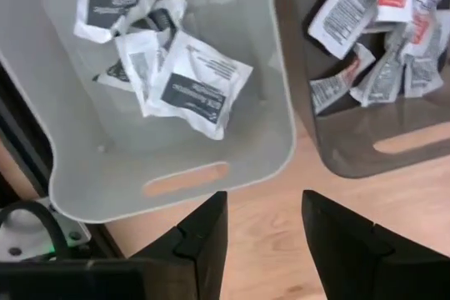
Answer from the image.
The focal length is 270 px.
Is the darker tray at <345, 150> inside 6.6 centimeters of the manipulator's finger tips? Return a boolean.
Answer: False
